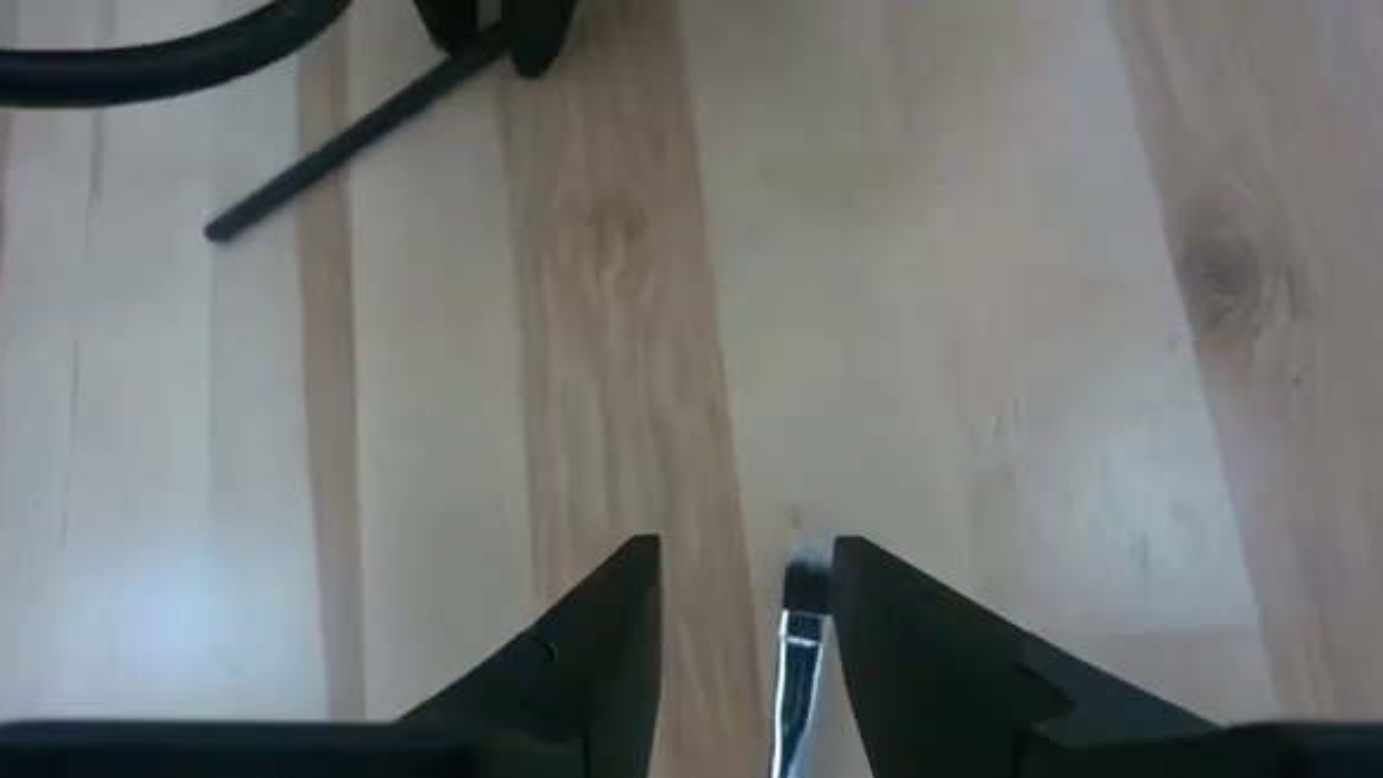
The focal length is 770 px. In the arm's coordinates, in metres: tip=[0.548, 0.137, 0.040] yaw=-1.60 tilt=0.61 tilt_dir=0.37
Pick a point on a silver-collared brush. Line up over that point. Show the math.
Silver-collared brush: at (802, 675)
Where the gripper would land: (783, 565)
Gap right in the picture ≈ 0.003 m
Gap up in the picture ≈ -0.021 m
Picture right, in the arm's axes = (cos(yaw), sin(yaw)) = (cos(-1.60), sin(-1.60)) = (-0.029, -1.000)
Picture up, in the arm's axes = (-sin(yaw), cos(yaw)) = (1.000, -0.029)
Move = gap right × picture right + gap up × picture up = 0.003 × (-0.029, -1.000) + (-0.021) × (1.000, -0.029) = (-0.021, -0.002) m
Goal = tip + move = (0.548, 0.137) + (-0.021, -0.002) = (0.527, 0.135) m
Length of the move = √((-0.021)² + (-0.002)²) = 0.021 m
Lined up before the move (within 0.02 m)? 0.021 ≥ 0.02, so no
